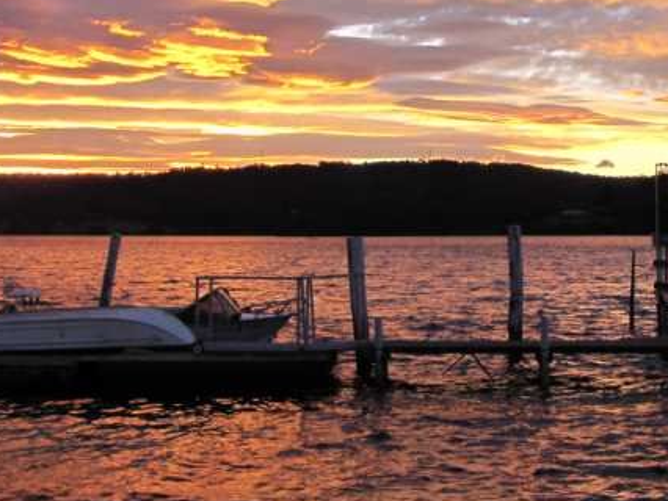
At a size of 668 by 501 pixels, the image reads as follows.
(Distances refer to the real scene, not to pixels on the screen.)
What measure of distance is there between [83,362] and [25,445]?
526cm

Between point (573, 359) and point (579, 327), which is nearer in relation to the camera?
point (573, 359)

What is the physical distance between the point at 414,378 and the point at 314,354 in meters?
2.97

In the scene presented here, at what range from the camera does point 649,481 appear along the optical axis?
1529 centimetres

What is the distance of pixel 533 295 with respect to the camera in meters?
57.2

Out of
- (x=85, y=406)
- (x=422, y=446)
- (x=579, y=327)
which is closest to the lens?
(x=422, y=446)

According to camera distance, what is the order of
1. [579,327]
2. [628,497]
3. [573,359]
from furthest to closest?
[579,327], [573,359], [628,497]

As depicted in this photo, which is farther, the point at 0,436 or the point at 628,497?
the point at 0,436

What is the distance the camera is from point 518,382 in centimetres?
2525

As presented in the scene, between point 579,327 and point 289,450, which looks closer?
point 289,450

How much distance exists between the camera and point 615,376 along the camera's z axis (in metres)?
25.3

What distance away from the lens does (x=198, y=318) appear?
27.3 meters

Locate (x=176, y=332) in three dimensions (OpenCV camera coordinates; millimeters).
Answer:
(-3427, 1785, 25882)

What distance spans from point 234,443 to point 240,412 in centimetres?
342

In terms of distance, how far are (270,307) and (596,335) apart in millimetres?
12311

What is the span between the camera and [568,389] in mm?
24150

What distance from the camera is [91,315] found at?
26.2 meters

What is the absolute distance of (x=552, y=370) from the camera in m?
26.9

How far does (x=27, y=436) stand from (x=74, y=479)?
4.21 m

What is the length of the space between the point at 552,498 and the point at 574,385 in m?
10.2

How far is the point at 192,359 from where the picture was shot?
24.8 meters

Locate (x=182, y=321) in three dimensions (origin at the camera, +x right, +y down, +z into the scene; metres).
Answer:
(-3.50, 1.64, 27.46)

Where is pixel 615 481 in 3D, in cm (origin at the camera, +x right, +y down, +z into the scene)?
(391, 321, 1541)
